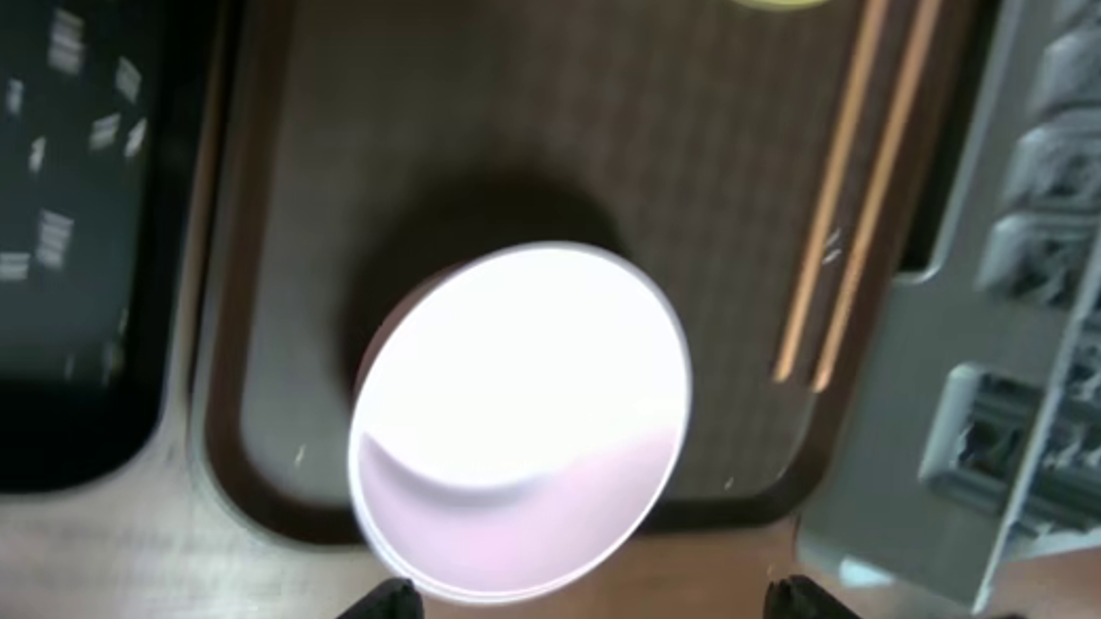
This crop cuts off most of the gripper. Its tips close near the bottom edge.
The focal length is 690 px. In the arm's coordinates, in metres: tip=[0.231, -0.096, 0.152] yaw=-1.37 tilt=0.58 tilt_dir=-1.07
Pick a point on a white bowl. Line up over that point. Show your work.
White bowl: pixel (523, 419)
Spot straight below the gripper: (360, 382)
Gap right in the image ≈ 0.067 m
Gap up in the image ≈ -0.035 m
Image right, in the arm's axes = (cos(yaw), sin(yaw)) = (cos(-1.37), sin(-1.37)) = (0.199, -0.980)
Image up, in the arm's axes = (-sin(yaw), cos(yaw)) = (0.980, 0.199)
Move = gap right · image right + gap up · image up = 0.067 · (0.199, -0.980) + (-0.035) · (0.980, 0.199) = (-0.021, -0.073) m
Goal = tip + move = (0.231, -0.096) + (-0.021, -0.073) = (0.210, -0.169) m
Distance to move = √((-0.021)² + (-0.073)²) = 0.076 m
Lined up before moving (within 0.02 m)? 0.076 ≥ 0.02, so no
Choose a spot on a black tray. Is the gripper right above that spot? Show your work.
Black tray: pixel (470, 121)
Spot straight below the gripper: (360, 382)
Gap right in the image ≈ 0.052 m
Gap up in the image ≈ 0.072 m
Image right, in the arm's axes = (cos(yaw), sin(yaw)) = (cos(-1.37), sin(-1.37)) = (0.199, -0.980)
Image up, in the arm's axes = (-sin(yaw), cos(yaw)) = (0.980, 0.199)
Move = gap right · image right + gap up · image up = 0.052 · (0.199, -0.980) + 0.072 · (0.980, 0.199) = (0.081, -0.037) m
Goal = tip + move = (0.231, -0.096) + (0.081, -0.037) = (0.312, -0.133) m
Distance to move = √(0.081² + (-0.037)²) = 0.089 m
Lined up (within 0.02 m)? 0.089 ≥ 0.02, so no
